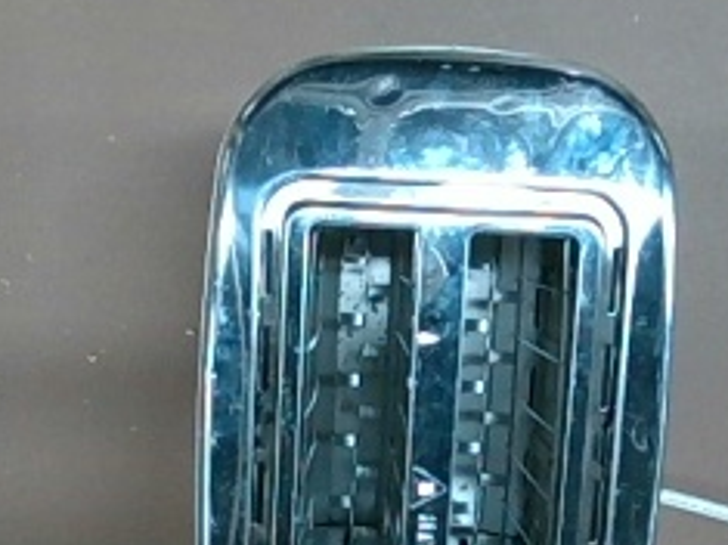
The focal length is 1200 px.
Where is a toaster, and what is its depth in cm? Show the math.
Pixel: (444, 453)
Edge pixels: (198, 411), (665, 437)
Size in the image = sqrt((665 - 198)**2 + (437 - 411)**2) = 468 px
Physical size ~ 15.7 cm
Depth = focal length * physical size / size in the image = 1200 * 15.7 / 468 = 40.3 cm
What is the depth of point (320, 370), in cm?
44.6
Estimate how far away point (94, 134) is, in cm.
56.3
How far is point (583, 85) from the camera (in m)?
0.382
